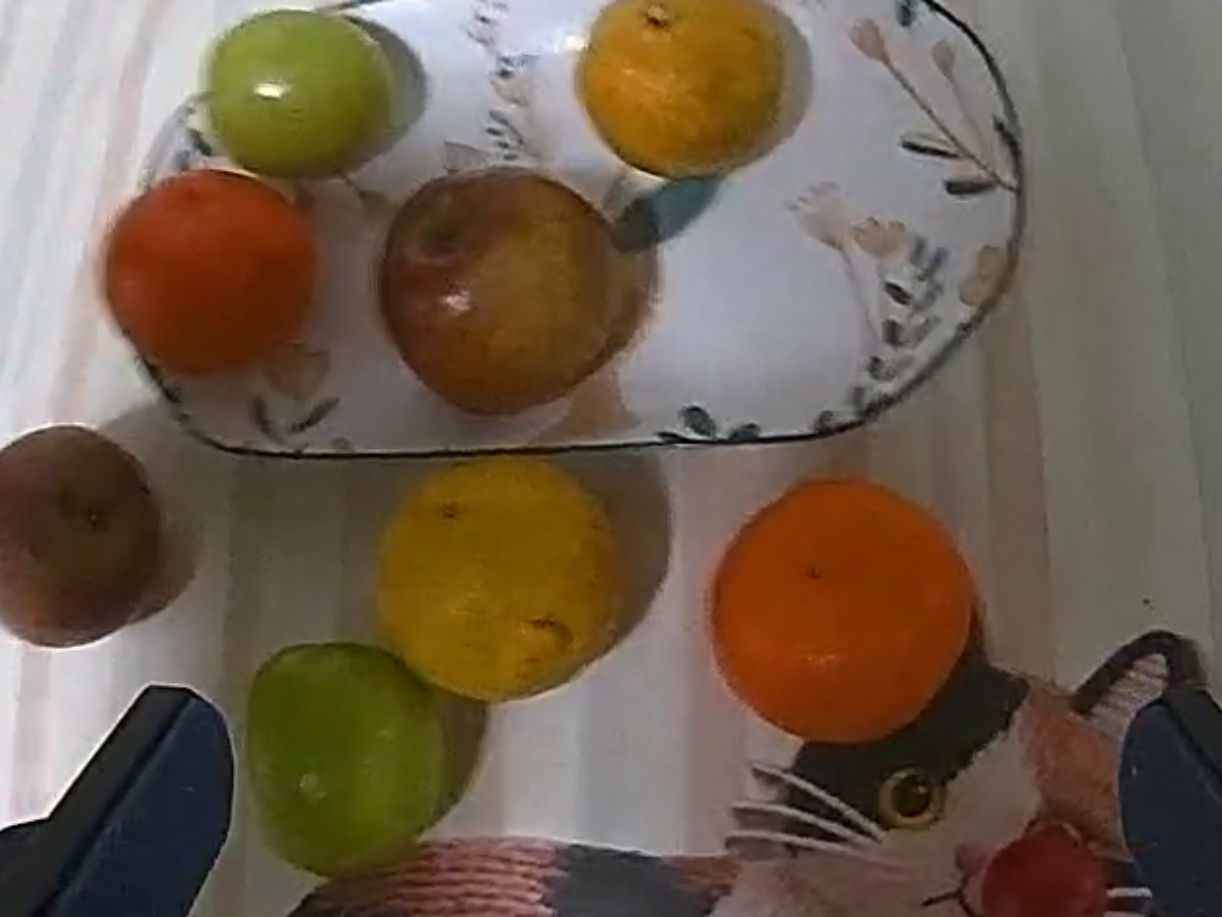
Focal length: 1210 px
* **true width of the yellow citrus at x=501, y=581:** 5.9 centimeters.
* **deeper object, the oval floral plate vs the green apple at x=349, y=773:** The oval floral plate.
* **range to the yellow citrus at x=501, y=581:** 27.2 centimeters.
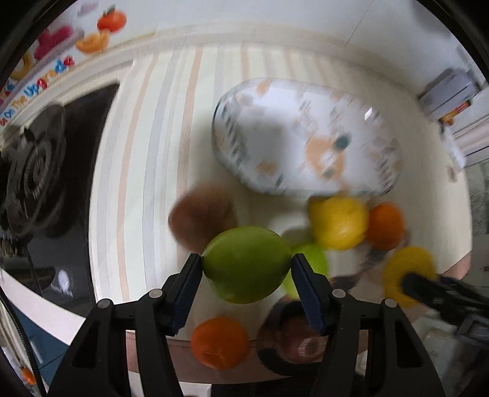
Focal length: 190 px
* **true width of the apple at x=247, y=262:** 5.3 centimeters.
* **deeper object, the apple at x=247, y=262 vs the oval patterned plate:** The oval patterned plate.
